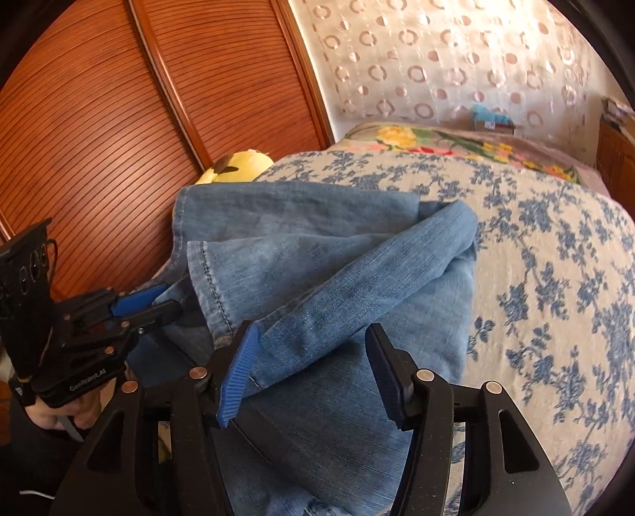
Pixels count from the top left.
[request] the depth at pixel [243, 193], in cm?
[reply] around 22.8 centimeters
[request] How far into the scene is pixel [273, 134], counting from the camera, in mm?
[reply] around 949 millimeters
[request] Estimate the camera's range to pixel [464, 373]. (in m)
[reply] around 0.122 meters
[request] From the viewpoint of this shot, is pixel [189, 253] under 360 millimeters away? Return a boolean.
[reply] true
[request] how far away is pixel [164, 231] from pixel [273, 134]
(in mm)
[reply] around 605 millimeters
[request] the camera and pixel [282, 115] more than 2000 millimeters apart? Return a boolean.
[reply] false
